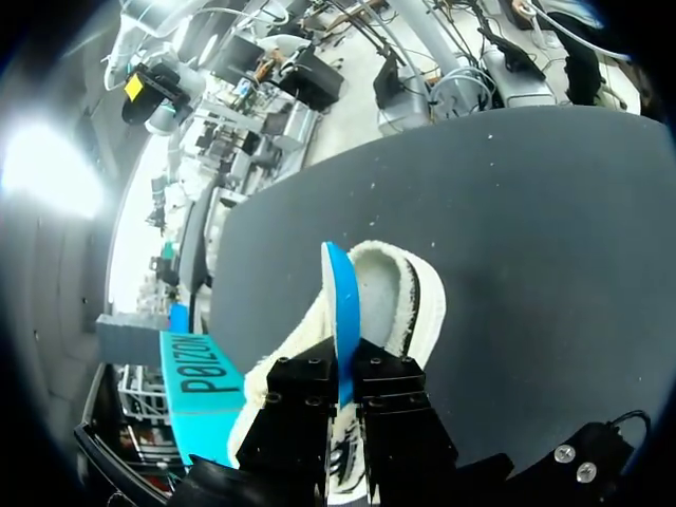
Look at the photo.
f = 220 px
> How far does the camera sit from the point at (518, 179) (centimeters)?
about 12.0cm
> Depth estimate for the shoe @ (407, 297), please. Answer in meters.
about 0.118m
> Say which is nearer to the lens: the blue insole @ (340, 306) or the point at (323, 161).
the blue insole @ (340, 306)
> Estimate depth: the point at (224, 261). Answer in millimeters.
about 527mm
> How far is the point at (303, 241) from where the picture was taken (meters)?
about 0.282m
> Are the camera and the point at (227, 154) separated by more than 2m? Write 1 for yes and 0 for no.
1
